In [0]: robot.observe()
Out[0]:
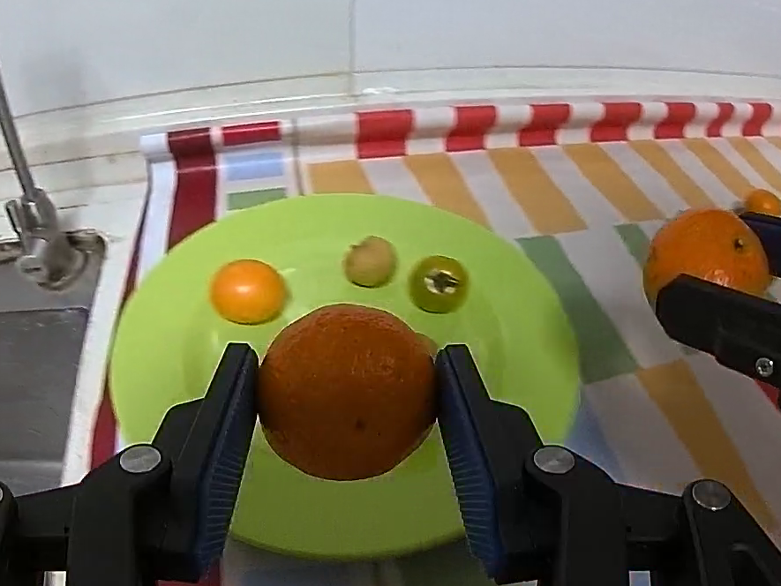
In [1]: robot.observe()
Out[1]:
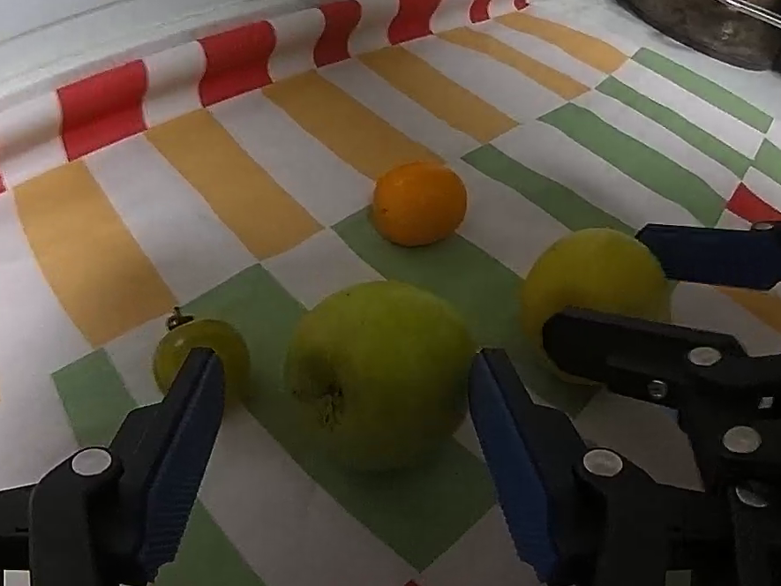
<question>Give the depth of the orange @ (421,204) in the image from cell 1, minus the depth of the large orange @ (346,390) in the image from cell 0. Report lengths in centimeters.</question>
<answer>9.1</answer>
